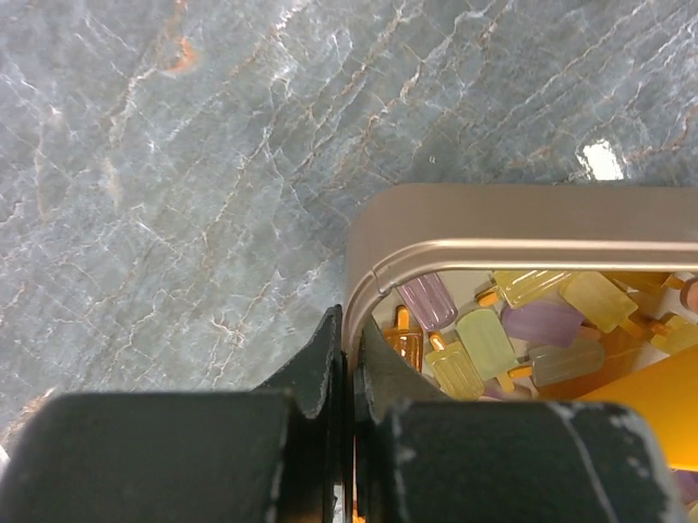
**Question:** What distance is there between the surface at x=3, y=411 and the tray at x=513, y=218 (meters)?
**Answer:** Approximately 0.341 metres.

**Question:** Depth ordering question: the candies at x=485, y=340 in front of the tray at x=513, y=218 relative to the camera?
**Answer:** No.

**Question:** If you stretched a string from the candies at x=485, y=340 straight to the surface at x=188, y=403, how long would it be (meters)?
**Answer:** Approximately 0.164 metres.

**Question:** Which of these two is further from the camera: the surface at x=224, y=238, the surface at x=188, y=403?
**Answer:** The surface at x=224, y=238.

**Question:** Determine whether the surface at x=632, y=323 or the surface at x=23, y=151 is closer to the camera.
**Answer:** The surface at x=632, y=323.

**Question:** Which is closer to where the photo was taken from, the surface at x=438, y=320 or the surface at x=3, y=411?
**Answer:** The surface at x=438, y=320.

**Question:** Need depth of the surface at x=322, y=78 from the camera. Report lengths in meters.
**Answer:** Approximately 0.196 metres.

